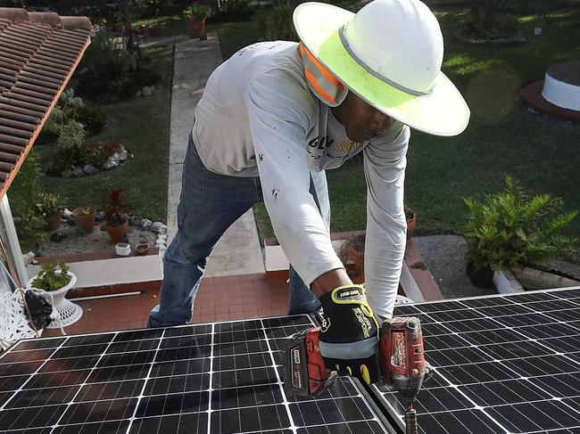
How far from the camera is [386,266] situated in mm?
3236

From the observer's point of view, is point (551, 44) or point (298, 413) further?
point (551, 44)

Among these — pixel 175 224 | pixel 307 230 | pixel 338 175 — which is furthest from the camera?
pixel 338 175

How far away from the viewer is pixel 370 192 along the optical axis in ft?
10.5

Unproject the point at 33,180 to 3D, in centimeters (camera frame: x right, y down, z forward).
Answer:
(-344, -49, 798)

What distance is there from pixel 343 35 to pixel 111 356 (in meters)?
2.36

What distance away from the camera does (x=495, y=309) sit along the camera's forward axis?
4.04 m

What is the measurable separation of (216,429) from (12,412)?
1.09 m

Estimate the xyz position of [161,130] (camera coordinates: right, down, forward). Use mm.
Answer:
(-2872, -1928, 13234)

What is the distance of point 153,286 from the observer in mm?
7492

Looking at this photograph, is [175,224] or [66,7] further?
[66,7]

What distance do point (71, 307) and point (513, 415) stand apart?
5.64 meters

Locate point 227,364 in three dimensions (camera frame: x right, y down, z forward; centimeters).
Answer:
(-36, 85, 340)

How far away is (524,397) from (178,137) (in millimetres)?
10889

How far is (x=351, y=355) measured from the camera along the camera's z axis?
2152 mm

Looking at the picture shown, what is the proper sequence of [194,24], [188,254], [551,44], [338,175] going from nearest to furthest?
[188,254], [338,175], [551,44], [194,24]

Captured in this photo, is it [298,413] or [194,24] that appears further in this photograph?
[194,24]

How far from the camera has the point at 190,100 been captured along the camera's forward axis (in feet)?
49.2

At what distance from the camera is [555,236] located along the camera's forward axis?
6836 millimetres

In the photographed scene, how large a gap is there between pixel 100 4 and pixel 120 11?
1.58 metres

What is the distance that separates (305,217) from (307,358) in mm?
603

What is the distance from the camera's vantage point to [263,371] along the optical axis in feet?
10.8

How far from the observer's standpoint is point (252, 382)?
3.16 m
